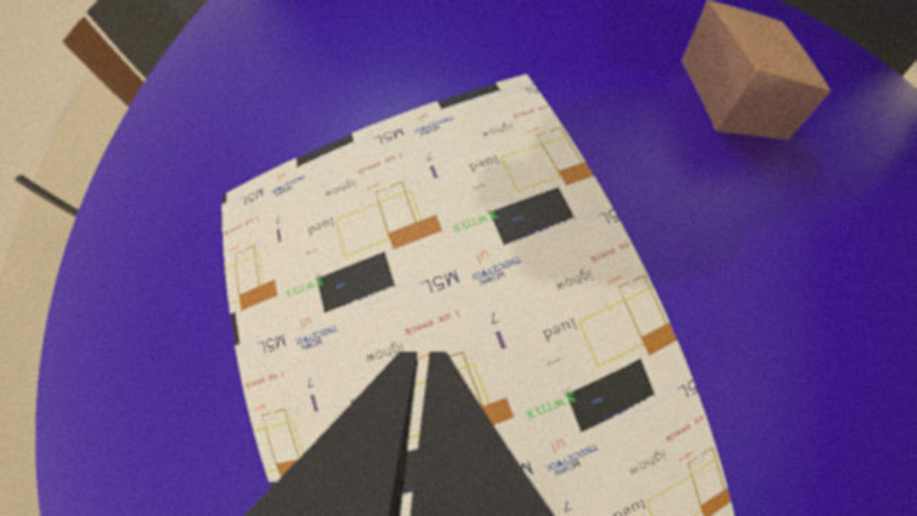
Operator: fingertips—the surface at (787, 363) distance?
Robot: 0.190 m
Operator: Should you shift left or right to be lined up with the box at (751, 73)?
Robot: right
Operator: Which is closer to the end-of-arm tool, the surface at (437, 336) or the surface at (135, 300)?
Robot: the surface at (437, 336)
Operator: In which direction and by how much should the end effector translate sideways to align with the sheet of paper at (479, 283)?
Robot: 0.019 m to the right
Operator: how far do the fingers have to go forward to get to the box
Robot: 0.082 m
